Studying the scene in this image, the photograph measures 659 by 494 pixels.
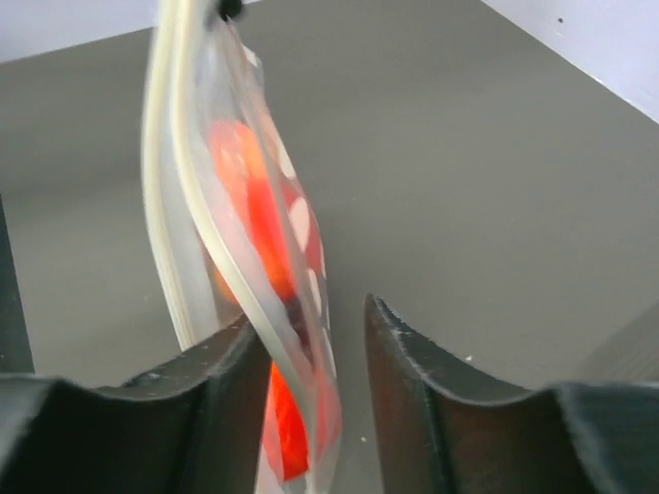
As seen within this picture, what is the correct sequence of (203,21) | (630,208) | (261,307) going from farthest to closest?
(630,208) > (261,307) > (203,21)

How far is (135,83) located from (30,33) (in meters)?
0.213

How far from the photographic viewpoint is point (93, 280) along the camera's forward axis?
348mm

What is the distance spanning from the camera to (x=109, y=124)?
0.453 meters

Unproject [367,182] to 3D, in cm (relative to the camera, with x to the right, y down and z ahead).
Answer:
(3.9, -7.0, 42.0)

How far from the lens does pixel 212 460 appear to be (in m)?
0.070

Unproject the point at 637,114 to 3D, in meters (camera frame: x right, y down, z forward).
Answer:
(0.386, -0.170, 0.499)

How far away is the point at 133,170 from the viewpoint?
0.417m

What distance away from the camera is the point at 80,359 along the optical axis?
0.312 meters

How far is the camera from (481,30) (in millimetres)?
589

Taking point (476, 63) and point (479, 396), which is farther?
point (476, 63)

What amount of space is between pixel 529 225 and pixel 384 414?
0.358 metres

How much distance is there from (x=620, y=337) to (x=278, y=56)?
19.64 inches

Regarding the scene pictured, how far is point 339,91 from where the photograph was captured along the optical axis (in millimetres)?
500

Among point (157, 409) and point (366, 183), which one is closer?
point (157, 409)

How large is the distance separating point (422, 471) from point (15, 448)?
5.7 cm

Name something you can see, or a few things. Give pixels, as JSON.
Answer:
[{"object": "bag", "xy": [258, 237]}]

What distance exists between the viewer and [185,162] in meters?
0.093
